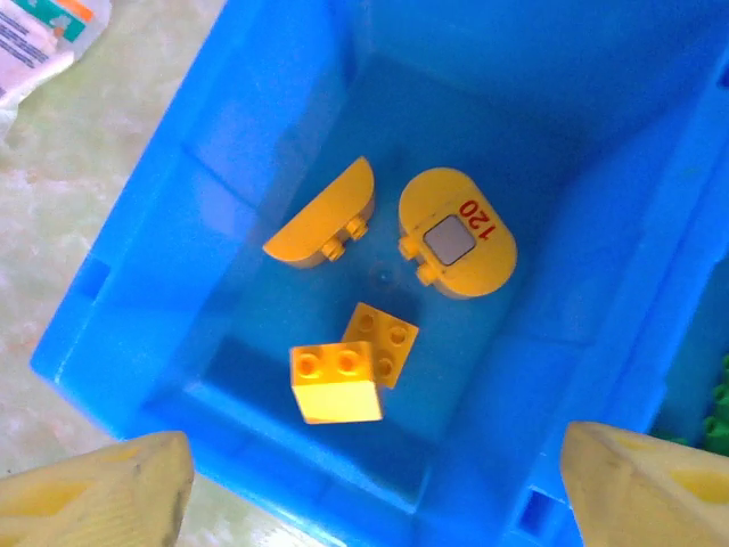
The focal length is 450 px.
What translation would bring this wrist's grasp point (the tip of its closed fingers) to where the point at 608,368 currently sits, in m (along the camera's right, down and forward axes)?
(0.064, -0.011, 0.027)

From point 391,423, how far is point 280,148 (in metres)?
0.145

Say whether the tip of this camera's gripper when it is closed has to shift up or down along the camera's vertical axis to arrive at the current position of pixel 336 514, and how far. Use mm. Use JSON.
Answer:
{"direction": "down", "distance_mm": 61}

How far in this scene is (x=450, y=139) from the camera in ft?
0.782

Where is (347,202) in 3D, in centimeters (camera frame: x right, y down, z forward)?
(-0.9, -3.4, 20.8)

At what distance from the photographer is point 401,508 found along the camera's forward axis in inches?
8.51

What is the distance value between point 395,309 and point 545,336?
0.297 feet

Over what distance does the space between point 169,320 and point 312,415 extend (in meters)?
0.072

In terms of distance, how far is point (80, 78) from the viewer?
0.259 m

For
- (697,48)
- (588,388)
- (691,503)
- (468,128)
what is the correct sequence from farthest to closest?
1. (468,128)
2. (697,48)
3. (588,388)
4. (691,503)

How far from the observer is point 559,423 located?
0.119m

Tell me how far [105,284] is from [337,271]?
123 millimetres

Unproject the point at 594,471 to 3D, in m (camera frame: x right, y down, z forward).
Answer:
(0.041, 0.036, 0.080)

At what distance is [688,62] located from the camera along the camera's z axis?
0.485 feet

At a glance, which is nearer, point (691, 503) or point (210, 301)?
point (691, 503)

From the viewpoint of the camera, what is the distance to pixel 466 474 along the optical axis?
0.540 feet

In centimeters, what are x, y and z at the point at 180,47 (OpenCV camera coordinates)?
(-11.0, -13.3, 25.8)

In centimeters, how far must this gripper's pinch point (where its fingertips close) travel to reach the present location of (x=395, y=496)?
15.0

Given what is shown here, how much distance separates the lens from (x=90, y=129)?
256 mm

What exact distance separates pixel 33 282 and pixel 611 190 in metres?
0.296

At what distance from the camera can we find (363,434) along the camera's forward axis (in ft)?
0.749

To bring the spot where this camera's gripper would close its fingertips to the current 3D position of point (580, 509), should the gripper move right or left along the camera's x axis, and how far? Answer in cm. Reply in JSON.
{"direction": "right", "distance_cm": 4.0}

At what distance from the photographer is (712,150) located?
124 mm

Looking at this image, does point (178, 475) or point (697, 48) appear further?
point (697, 48)

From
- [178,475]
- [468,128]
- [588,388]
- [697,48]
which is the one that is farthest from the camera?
[468,128]

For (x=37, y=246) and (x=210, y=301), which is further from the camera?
(x=37, y=246)

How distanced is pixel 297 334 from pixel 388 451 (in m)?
0.076
